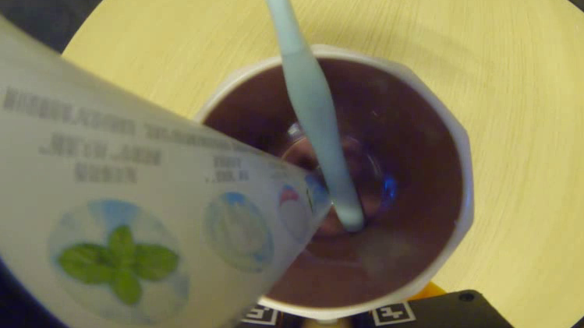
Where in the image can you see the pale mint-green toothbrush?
(285, 32)

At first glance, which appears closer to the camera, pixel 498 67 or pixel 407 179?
pixel 407 179

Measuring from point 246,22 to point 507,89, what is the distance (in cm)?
22.8

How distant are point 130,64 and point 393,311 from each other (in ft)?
0.999

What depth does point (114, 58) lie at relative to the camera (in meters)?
0.228

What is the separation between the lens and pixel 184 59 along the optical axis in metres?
0.193

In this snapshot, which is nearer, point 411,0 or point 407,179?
point 407,179

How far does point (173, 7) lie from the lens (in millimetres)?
207

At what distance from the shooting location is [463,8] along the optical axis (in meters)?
0.154

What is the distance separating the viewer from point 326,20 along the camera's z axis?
0.578 ft

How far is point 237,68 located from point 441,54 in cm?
16.0

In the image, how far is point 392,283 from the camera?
0.252 feet

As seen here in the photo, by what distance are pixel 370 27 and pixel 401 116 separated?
0.124 metres

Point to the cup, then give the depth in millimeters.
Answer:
[418, 167], 103 millimeters

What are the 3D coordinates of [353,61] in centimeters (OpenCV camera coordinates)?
(2.2, -4.3, 8.7)

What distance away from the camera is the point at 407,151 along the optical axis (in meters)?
0.107

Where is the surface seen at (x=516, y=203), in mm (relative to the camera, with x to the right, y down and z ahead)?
(167, 38, 136)

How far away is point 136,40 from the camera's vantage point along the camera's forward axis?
21.9cm
